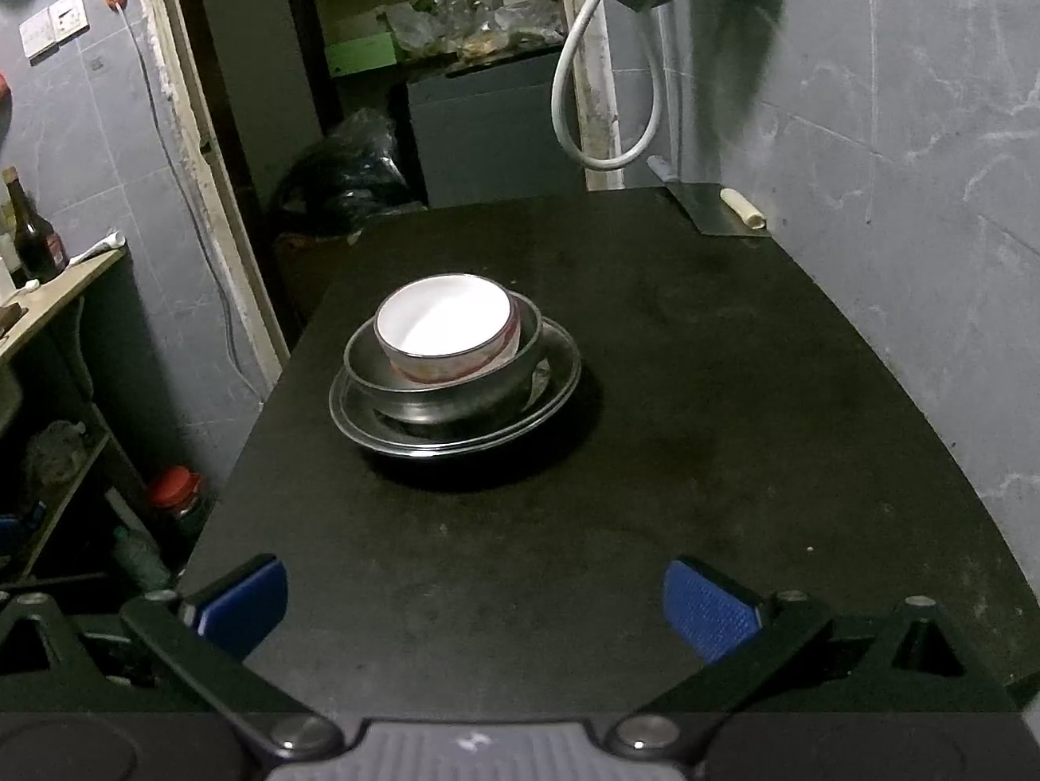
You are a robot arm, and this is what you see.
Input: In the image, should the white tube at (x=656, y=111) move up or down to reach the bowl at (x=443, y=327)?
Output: Down
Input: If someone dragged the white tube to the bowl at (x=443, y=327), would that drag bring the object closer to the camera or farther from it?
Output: Closer
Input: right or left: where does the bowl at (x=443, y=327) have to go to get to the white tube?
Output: Right
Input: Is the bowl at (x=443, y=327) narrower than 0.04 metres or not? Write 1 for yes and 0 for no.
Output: 0
